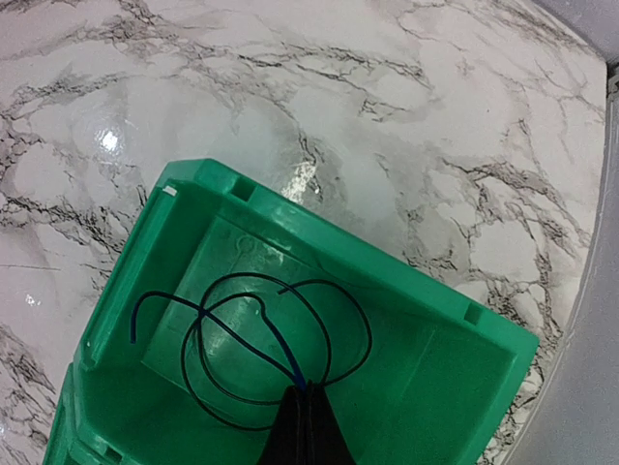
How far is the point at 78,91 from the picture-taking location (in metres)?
0.198

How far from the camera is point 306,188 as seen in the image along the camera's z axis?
18.8 centimetres

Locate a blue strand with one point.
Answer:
(281, 350)

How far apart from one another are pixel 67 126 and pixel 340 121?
195mm

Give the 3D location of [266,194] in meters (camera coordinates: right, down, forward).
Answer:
(-0.011, -0.012, 0.108)

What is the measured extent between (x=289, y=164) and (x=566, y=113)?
23.0cm

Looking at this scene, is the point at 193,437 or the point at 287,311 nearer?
the point at 193,437

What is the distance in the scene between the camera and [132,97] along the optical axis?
0.197m

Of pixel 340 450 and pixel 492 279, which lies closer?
pixel 340 450

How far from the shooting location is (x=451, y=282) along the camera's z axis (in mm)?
182

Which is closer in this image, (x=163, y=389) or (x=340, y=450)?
(x=340, y=450)

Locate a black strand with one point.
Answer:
(370, 340)

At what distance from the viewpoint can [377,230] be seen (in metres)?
0.185

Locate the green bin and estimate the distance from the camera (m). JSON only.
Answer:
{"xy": [426, 387], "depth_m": 0.146}

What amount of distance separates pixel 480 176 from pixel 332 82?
11.2cm

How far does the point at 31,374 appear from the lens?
6.62 inches

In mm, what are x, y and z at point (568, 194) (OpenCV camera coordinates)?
(197, -26, 191)

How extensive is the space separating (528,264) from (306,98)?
0.180m

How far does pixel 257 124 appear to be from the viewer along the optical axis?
0.636 ft

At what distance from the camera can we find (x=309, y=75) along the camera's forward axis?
199 millimetres
